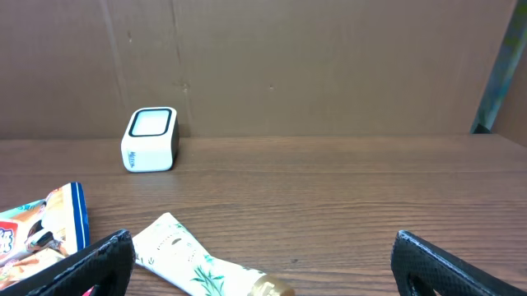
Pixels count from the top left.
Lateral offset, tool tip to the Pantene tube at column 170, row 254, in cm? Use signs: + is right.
-9.8
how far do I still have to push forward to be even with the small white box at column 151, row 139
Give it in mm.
373
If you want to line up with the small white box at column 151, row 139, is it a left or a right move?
left
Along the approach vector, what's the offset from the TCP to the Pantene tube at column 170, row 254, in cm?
14.0
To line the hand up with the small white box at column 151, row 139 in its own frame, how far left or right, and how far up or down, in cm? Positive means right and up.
(-20.3, -11.7)
